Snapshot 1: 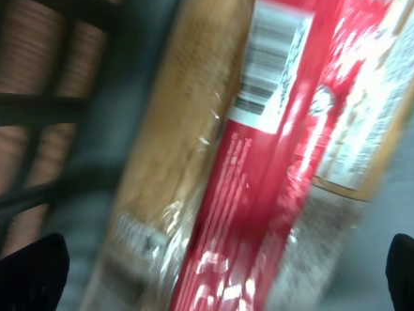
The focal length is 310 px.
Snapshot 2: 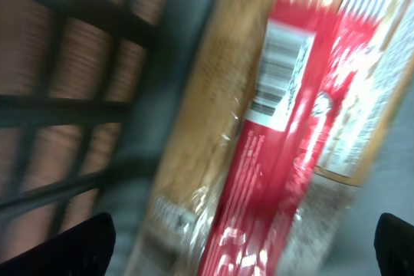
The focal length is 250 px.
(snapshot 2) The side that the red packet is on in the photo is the right.
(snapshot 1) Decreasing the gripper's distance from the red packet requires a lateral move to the right.
